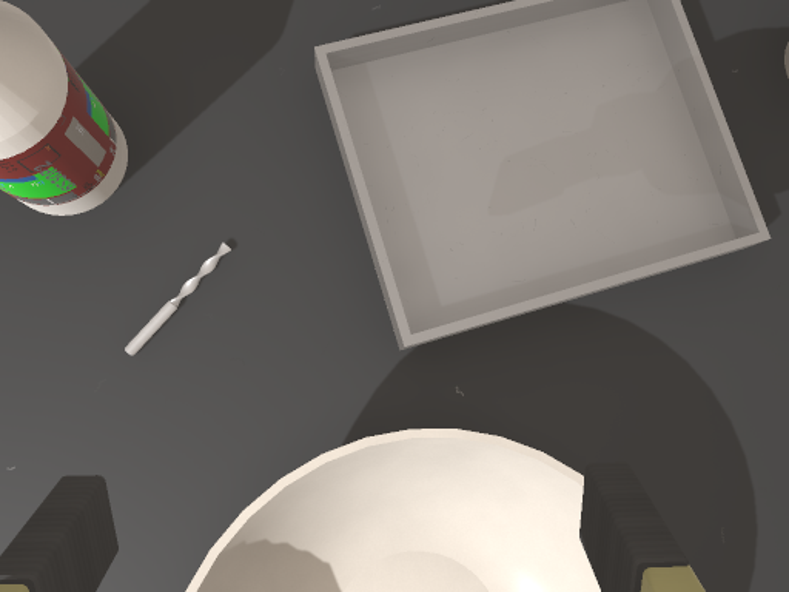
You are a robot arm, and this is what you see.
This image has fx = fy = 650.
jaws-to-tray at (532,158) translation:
8 centimeters right, 5 centimeters up and 19 centimeters forward
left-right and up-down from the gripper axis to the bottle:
10 centimeters left and 7 centimeters up
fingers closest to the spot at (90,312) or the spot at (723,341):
The spot at (90,312)
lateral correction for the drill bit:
Left
